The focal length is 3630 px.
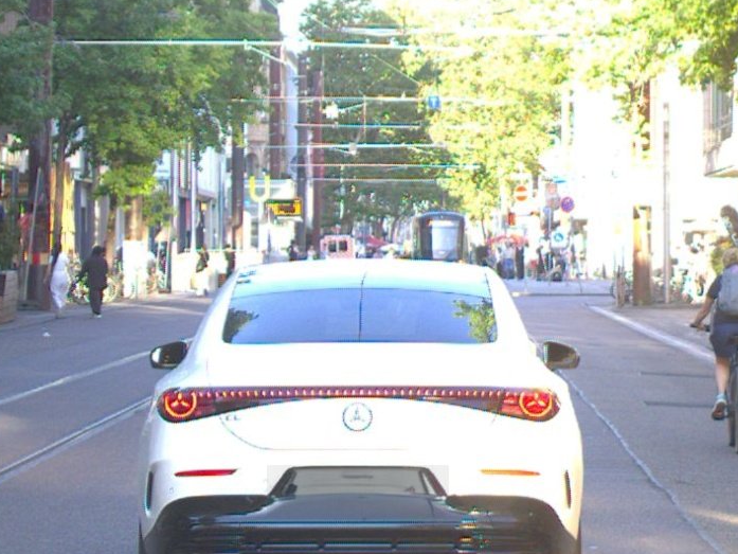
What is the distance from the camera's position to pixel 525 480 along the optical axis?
1384cm

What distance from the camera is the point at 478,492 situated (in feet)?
45.3

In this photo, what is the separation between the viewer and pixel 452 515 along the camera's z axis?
13651mm

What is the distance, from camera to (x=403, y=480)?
13.8 meters

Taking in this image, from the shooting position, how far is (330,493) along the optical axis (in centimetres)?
1383

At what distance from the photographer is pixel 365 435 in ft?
45.4

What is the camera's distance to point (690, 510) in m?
21.5

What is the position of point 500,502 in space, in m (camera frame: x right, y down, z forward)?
(0.50, 0.85, 13.82)

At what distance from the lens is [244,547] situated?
547 inches

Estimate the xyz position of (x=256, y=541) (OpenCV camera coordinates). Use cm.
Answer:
(-43, 100, 1382)

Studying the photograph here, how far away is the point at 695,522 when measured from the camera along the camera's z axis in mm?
20556
